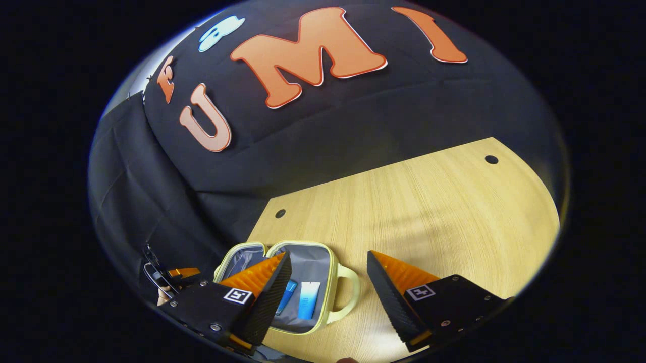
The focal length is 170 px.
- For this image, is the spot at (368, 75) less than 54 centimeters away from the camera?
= yes
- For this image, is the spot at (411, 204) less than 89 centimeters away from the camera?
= yes
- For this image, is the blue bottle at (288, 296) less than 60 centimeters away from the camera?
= yes
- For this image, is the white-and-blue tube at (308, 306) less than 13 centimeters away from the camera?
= no
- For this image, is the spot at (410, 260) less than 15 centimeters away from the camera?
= no
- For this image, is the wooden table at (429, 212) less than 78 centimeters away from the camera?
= yes
